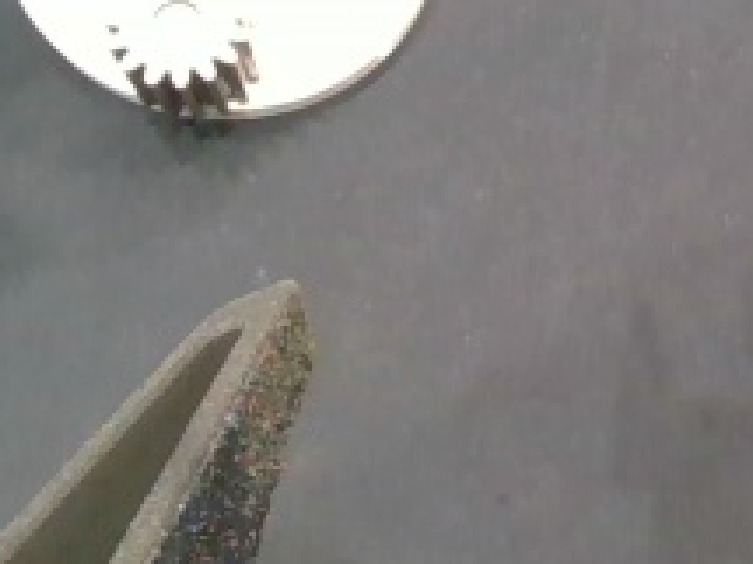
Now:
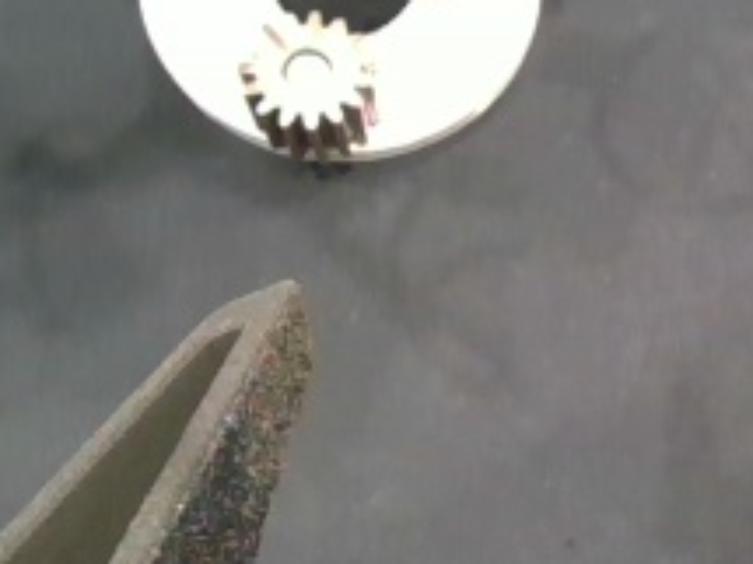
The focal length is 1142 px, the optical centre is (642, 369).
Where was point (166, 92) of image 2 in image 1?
[32, 42]
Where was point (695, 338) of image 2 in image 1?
[621, 278]
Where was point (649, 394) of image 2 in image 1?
[576, 338]
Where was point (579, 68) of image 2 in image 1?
out of view
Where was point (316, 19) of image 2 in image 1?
out of view
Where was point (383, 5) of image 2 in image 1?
out of view
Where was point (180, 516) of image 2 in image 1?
on the gripper
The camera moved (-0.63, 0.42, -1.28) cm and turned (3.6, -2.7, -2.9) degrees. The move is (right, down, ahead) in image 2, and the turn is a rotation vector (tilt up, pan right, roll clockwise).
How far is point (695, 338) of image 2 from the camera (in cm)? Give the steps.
Match in image 1: (621, 278)
Lens distortion: small
Corrected for the turn = (621, 278) rotated by (-3.6, 2.7, 2.9) degrees = (678, 350)
Disparity in x = 678 − 695 = -17 px
Pixels from centre = 678 − 642 = 36 px
Depth = (focal length × move right − pixels from centre × move ahead) ÷ disparity = (1142 × (-0.63) − 36 × (-1.28)) ÷ (-17) = (-719.46 − (-46.08)) ÷ (-17) = -673.38 ÷ (-17) = 39.6 cm
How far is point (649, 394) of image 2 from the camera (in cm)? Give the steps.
Match in image 1: (576, 338)
Lens distortion: small
Corrected for the turn = (576, 338) rotated by (-3.6, 2.7, 2.9) degrees = (630, 408)
Disparity in x = 630 − 649 = -19 px
Pixels from centre = 630 − 642 = -12 px
Depth = (focal length × move right − pixels from centre × move ahead) ÷ disparity = (1142 × (-0.63) − (-12) × (-1.28)) ÷ (-19) = (-719.46 − 15.36) ÷ (-19) = -734.82 ÷ (-19) = 38.7 cm
